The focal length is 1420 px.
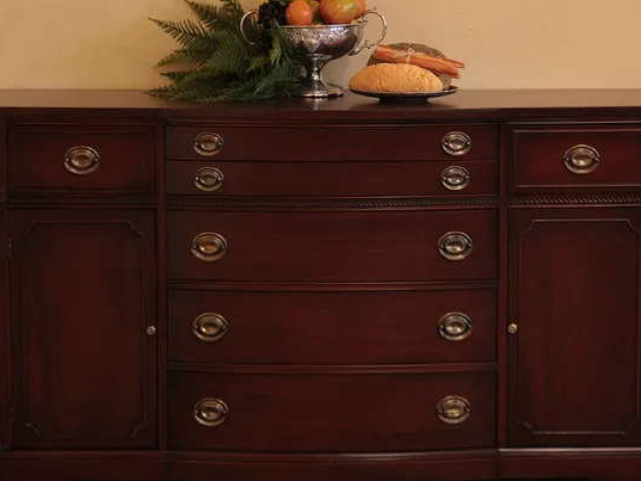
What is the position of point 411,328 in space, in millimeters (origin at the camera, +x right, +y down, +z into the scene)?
(198, 193, 3113)

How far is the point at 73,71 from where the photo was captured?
3.36m

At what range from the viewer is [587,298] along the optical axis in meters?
3.13

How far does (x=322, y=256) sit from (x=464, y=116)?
426 millimetres

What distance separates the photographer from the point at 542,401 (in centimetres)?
317

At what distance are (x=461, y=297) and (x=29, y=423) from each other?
3.26 ft

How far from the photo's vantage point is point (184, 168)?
3.04 m

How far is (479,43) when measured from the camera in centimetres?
336

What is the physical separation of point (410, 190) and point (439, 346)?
356 mm

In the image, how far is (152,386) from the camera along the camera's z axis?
3.14 metres

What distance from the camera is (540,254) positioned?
311cm

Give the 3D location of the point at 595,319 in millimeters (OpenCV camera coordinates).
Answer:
(605, 174, 3139)

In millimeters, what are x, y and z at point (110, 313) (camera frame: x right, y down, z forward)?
(-459, 159, 3114)

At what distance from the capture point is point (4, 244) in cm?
307

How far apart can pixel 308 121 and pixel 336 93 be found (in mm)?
242

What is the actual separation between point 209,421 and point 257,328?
24 cm

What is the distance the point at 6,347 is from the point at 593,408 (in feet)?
4.28

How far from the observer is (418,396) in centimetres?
314
